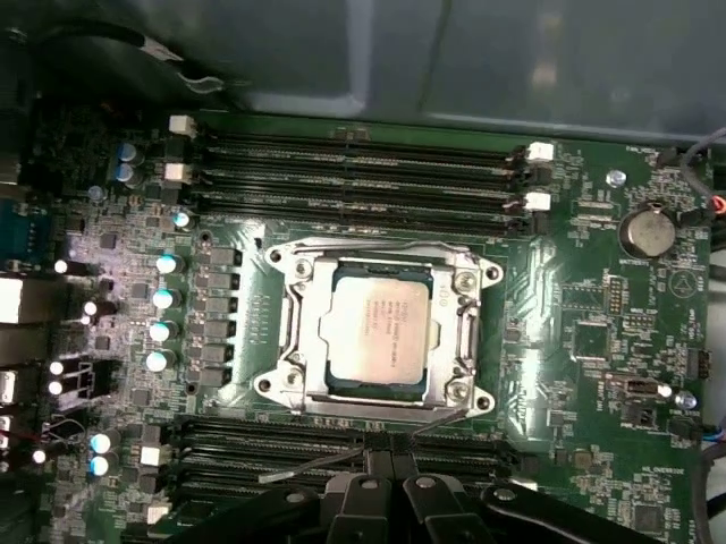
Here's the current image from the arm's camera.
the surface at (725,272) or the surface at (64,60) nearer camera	The surface at (64,60).
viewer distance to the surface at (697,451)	19.1 centimetres.
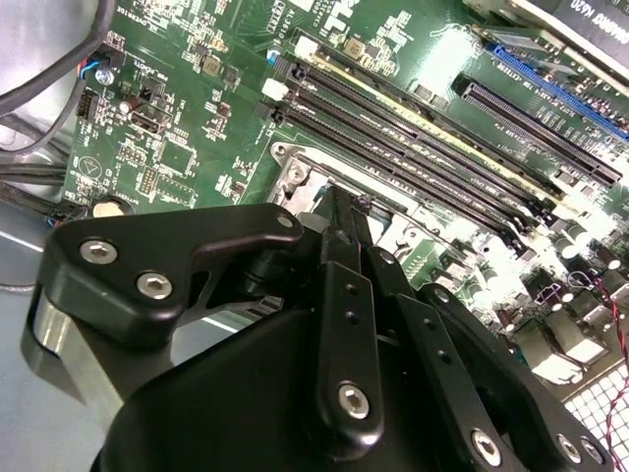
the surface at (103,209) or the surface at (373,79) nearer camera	The surface at (373,79).
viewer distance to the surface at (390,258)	12.9 centimetres.
